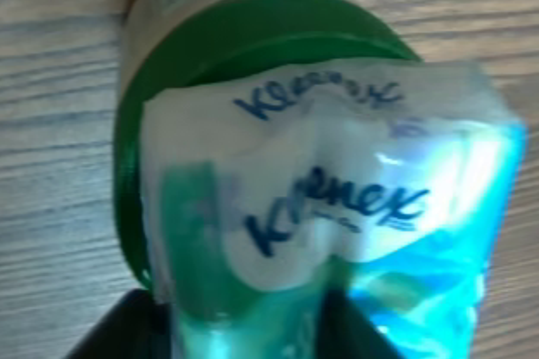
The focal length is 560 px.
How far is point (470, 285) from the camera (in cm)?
8.7
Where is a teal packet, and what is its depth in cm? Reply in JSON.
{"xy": [329, 171], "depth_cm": 7.6}
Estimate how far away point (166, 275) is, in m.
0.08
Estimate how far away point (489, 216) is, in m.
0.08
